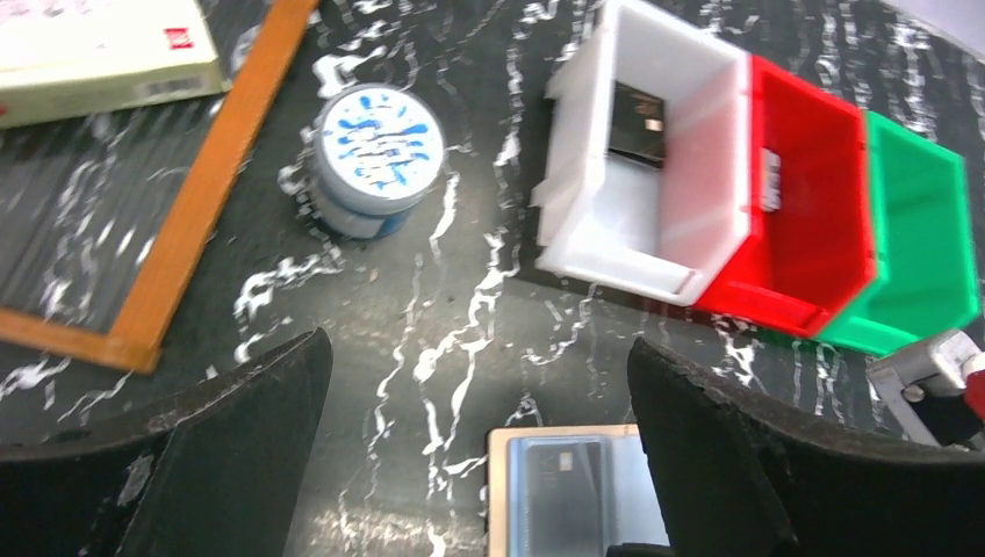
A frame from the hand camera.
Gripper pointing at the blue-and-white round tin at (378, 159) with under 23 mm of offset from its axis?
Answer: nope
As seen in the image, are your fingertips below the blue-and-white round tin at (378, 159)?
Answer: yep
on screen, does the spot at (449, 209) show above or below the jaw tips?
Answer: above
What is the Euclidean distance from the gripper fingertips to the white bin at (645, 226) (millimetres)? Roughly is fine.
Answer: 276
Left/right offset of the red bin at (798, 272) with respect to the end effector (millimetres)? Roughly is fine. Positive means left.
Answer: -259
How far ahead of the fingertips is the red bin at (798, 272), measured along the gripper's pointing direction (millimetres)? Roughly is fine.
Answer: 185
